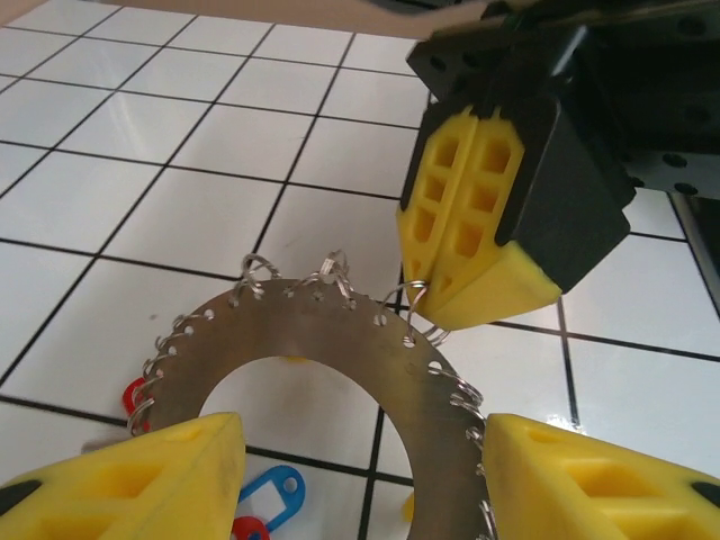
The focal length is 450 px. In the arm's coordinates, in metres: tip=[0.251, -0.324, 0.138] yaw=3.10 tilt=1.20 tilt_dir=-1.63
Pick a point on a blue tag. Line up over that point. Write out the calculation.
Blue tag: pixel (286, 478)
Spot straight below the gripper: below the image
Error right in the image ≈ -0.032 m
Error up in the image ≈ 0.030 m
Image right, in the arm's axes = (cos(yaw), sin(yaw)) = (cos(3.10), sin(3.10)) = (-0.999, 0.042)
Image up, in the arm's axes = (-sin(yaw), cos(yaw)) = (-0.042, -0.999)
Move = error right × image right + error up × image up = -0.032 × (-0.999, 0.042) + 0.030 × (-0.042, -0.999) = (0.031, -0.031) m
New position = tip + move = (0.251, -0.324) + (0.031, -0.031) = (0.282, -0.355) m
Distance to move = √(0.031² + (-0.031)²) = 0.044 m
Lined up before the move (within 0.02 m)? 0.044 ≥ 0.02, so no
